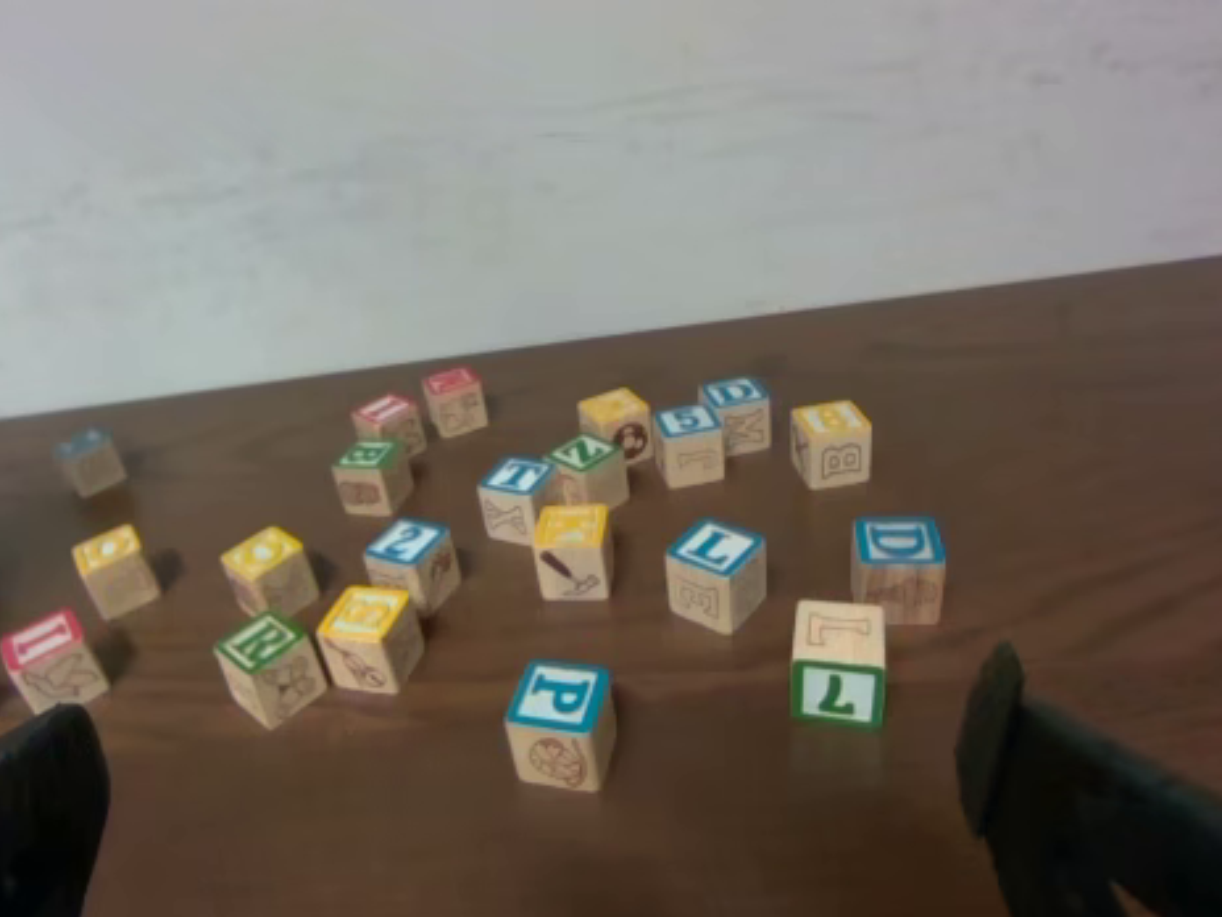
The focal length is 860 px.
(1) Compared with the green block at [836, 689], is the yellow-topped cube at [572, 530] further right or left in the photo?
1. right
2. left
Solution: 2.
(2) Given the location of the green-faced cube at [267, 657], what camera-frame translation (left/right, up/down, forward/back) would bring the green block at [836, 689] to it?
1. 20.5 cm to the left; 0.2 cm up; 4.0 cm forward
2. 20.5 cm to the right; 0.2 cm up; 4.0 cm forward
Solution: 1.
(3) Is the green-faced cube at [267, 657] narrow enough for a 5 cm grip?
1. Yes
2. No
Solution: 1.
